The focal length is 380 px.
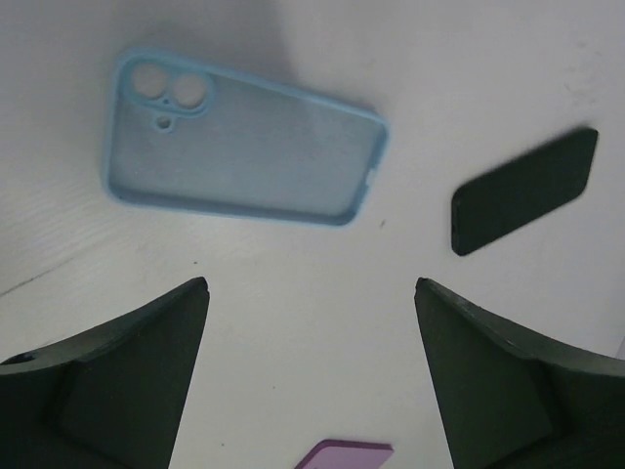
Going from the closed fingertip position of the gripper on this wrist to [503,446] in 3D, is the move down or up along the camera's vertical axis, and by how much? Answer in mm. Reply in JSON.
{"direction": "down", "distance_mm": 26}

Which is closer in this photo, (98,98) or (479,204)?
(98,98)

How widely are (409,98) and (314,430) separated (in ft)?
1.10

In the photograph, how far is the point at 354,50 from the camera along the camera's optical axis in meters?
0.20

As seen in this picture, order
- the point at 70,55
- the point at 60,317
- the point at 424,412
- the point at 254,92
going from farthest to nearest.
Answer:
the point at 424,412
the point at 60,317
the point at 254,92
the point at 70,55

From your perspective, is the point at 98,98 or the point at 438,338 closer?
the point at 438,338

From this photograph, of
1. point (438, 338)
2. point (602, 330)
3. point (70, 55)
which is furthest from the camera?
point (602, 330)

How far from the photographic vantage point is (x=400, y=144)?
0.25m

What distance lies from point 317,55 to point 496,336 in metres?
0.17

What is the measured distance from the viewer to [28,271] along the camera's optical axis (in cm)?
20.1

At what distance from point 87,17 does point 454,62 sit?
0.19m

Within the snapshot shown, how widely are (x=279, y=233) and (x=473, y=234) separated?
17.2 centimetres

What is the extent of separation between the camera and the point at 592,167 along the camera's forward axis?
34.4 cm

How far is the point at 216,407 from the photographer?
316 millimetres

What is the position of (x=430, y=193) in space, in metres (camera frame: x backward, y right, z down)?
(-0.284, 0.086, -0.035)

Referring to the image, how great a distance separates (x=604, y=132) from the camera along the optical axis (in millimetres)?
324

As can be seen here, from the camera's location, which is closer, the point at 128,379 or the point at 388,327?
the point at 128,379

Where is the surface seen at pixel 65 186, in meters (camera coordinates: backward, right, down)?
(-0.184, -0.119, -0.027)

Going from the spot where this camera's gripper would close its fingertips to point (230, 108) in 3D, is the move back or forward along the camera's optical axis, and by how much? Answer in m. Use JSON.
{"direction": "forward", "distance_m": 0.044}

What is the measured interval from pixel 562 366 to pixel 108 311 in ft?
0.78

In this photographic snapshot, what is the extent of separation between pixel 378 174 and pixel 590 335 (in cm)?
48.0

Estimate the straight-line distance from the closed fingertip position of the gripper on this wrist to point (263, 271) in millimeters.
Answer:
114

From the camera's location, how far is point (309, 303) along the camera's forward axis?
0.29 meters

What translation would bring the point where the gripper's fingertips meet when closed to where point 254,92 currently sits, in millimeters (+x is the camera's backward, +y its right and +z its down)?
(-44, -28, -92)

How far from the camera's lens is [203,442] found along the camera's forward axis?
1.102ft

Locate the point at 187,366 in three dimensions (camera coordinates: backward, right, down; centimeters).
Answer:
(-12.5, -4.1, 4.1)

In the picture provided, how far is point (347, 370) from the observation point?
1.202 feet
